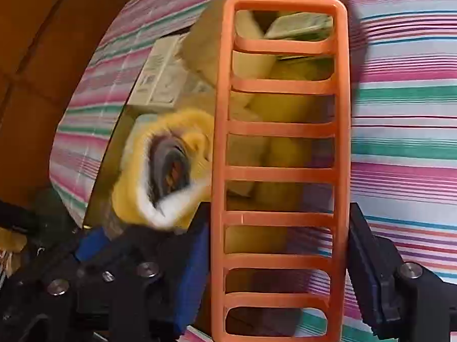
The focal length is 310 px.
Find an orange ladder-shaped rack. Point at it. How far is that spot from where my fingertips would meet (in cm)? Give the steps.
Where the fingertips would meet: at (277, 212), depth ≈ 12.9 cm
Orange ladder-shaped rack: at (336, 45), depth ≈ 12.3 cm
Forward = object depth - fingertip depth = 12.3 - 12.9 = -0.6 cm
Right of the fingertips ≈ 2.4 cm
Down from the fingertips ≈ -6.9 cm
Distance = √(forward² + right² + down²) = √((-0.6)² + 2.4² + (-6.9)²) = 7.3 cm
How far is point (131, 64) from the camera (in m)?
0.515
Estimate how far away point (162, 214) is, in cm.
14.0
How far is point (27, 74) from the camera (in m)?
0.640
